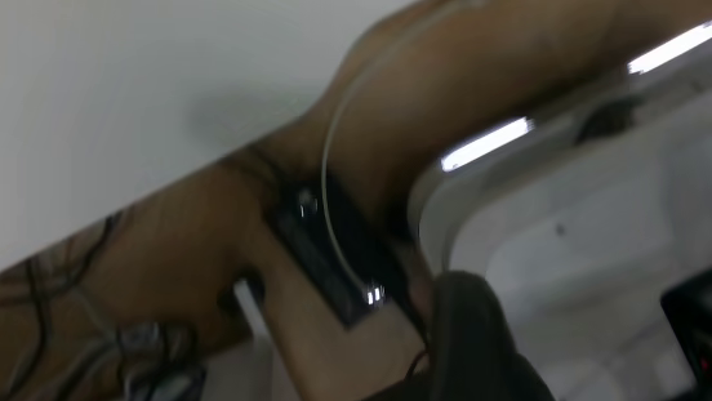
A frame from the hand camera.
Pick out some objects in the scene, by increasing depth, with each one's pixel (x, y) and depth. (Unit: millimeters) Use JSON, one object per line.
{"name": "black cable", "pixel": [281, 177], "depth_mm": 1372}
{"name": "black electronic device", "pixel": [298, 222], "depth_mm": 1387}
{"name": "white cable", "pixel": [96, 316], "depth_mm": 1391}

